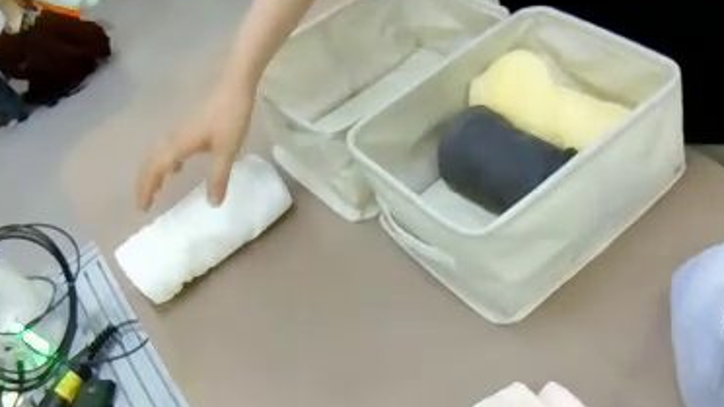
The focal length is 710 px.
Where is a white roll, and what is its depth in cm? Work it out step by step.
Pixel: (185, 242)
Edges: (130, 281), (279, 174)
Size in the image = sqrt((279 - 130)^2 + (281 - 174)^2) = 183 px
True size: about 21.3 cm
Depth = focal length * true size / size in the image = 710 * 21.3 / 183 = 82.6 cm
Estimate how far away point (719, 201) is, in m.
0.690
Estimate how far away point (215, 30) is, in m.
3.007
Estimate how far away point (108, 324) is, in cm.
102.4
